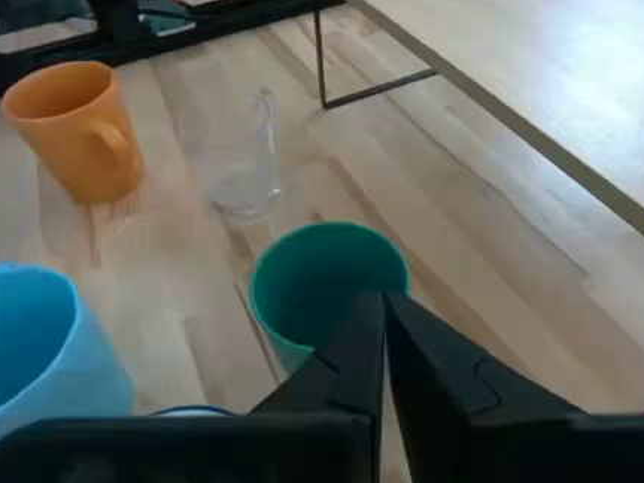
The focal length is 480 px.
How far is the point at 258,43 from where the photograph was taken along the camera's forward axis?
0.62 metres

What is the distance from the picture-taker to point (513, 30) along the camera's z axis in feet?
0.99

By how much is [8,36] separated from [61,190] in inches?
14.72

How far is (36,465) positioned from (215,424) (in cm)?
1.4

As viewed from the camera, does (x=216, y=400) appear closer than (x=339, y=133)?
Yes

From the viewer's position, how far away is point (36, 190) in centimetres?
46.4

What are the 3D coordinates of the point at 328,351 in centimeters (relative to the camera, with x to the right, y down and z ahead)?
(0.1, 1.7, 7.6)

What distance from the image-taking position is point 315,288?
288 millimetres

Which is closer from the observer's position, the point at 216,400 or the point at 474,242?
the point at 216,400

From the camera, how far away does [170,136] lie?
1.653 feet

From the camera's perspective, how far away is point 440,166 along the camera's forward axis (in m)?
0.44

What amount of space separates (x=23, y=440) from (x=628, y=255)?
409 millimetres

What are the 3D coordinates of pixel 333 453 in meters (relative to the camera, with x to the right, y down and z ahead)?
(0.001, 0.015, 0.036)

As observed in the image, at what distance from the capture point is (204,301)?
0.36 m

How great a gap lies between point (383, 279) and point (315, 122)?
10.88 inches

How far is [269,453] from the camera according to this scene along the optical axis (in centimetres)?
3.6

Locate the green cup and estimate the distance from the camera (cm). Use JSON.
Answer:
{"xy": [322, 283], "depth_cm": 28.7}

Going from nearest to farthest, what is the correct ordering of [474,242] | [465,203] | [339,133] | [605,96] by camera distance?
[605,96], [474,242], [465,203], [339,133]
